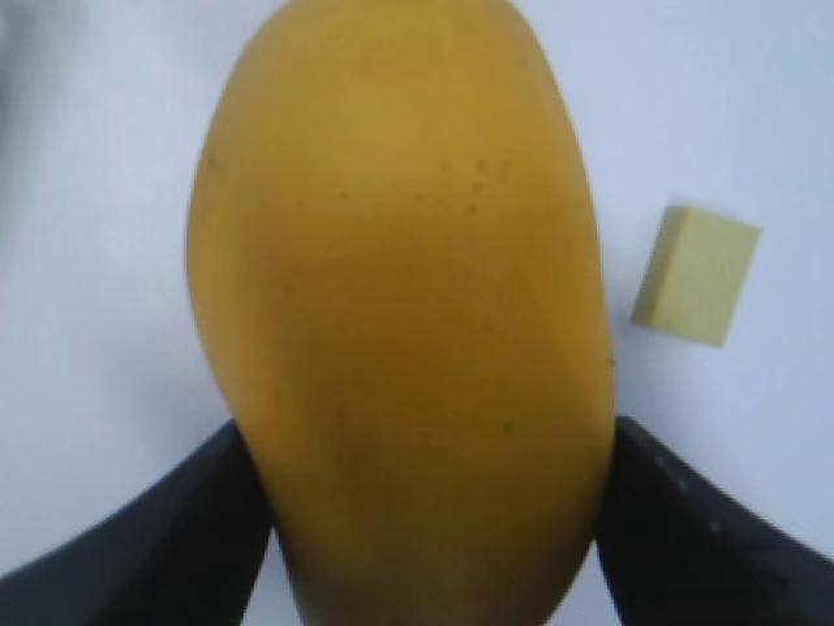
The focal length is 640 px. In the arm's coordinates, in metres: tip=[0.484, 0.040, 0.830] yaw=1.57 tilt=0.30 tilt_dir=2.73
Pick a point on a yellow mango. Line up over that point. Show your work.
Yellow mango: pixel (398, 300)
Going straight down, the gripper lands at: (429, 459)
Gap right in the picture ≈ -0.009 m
Gap up in the picture ≈ 0.034 m
Picture right, in the arm's axes = (cos(yaw), sin(yaw)) = (cos(1.57), sin(1.57)) = (0.001, 1.000)
Picture up, in the arm's axes = (-sin(yaw), cos(yaw)) = (-1.000, 0.001)
Move = gap right × picture right + gap up × picture up = -0.009 × (0.001, 1.000) + 0.034 × (-1.000, 0.001) = (-0.034, -0.009) m
Goal = tip + move = (0.484, 0.040) + (-0.034, -0.009) = (0.450, 0.031) m
Length of the move = √((-0.034)² + (-0.009)²) = 0.035 m
Lined up already (within 0.02 m)? 0.035 ≥ 0.02, so no
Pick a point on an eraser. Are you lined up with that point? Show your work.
Eraser: pixel (697, 274)
Going straight down, the gripper lands at: (429, 459)
Gap right in the picture ≈ 0.074 m
Gap up in the picture ≈ 0.031 m
Picture right, in the arm's axes = (cos(yaw), sin(yaw)) = (cos(1.57), sin(1.57)) = (0.001, 1.000)
Picture up, in the arm's axes = (-sin(yaw), cos(yaw)) = (-1.000, 0.001)
Move = gap right × picture right + gap up × picture up = 0.074 × (0.001, 1.000) + 0.031 × (-1.000, 0.001) = (-0.031, 0.074) m
Goal = tip + move = (0.484, 0.040) + (-0.031, 0.074) = (0.453, 0.114) m
Length of the move = √((-0.031)² + 0.074²) = 0.080 m
Lined up (within 0.02 m)? 0.080 ≥ 0.02, so no
